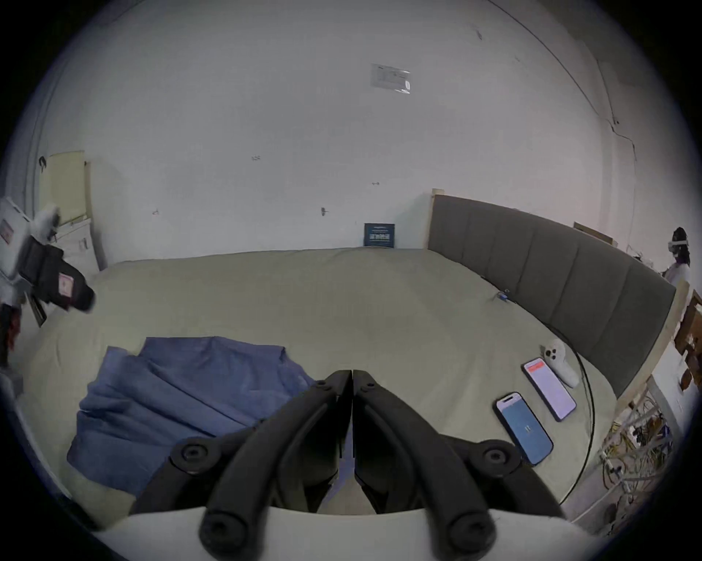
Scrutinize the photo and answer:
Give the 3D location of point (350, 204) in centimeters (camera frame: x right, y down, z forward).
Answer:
(-0.2, -39.5, 102.8)

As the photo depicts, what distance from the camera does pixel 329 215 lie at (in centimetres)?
102.9

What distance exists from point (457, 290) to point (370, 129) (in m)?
0.88

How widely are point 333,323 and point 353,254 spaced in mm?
514

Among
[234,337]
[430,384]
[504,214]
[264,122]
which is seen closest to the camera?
[430,384]

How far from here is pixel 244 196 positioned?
2.907ft

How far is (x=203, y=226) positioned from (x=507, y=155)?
202.7 centimetres

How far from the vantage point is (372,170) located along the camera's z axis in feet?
3.19

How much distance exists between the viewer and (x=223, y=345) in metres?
0.37

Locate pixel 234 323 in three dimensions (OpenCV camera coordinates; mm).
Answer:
(-281, 102, 444)

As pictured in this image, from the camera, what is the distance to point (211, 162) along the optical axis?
0.77m

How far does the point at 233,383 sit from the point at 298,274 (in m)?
0.47

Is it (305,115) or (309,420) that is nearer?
(309,420)

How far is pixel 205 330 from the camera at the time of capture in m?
0.41

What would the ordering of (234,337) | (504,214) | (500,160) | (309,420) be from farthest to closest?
(500,160) → (504,214) → (234,337) → (309,420)

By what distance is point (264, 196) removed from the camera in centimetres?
91.2

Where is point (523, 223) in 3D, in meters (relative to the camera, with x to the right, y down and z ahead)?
(0.547, -0.183, 0.497)

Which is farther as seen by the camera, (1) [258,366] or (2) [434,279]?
(2) [434,279]

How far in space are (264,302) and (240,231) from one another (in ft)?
2.01

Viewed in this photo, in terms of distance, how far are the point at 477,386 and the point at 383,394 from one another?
344 mm

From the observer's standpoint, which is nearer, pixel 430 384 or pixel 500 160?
pixel 430 384

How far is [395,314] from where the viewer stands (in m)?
0.51

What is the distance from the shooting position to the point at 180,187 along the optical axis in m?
0.77
